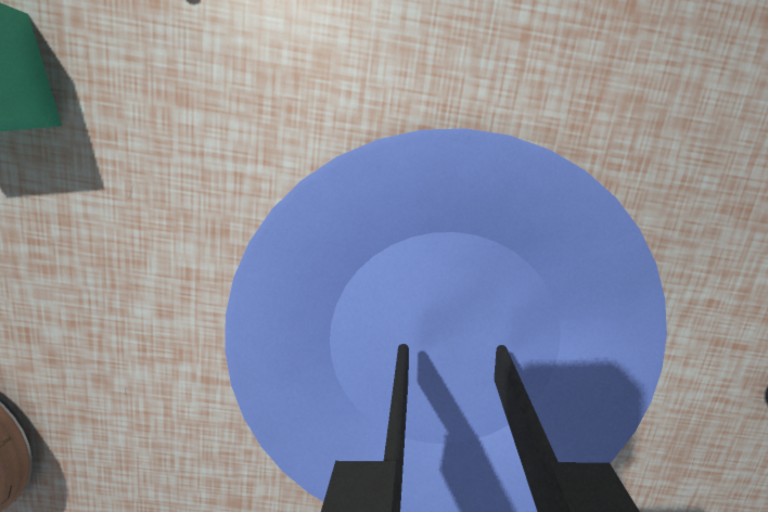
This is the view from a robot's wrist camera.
Are the gripper and the plate at (x=453, y=293) aligned to within 1 cm? Return a boolean. -> false
How far must you still advance to be level with the plate at (x=453, y=293), in centimetres? Number only. -> 1.9
How far must the end effector move forward until its tips are level with the point at (x=93, y=391), in centimetres? Number only. -> 2.0
What's the lateral misalignment of the point at (x=93, y=391) relative to the jaws, in centimetres? Number only. Count right as positive. -> -16.7
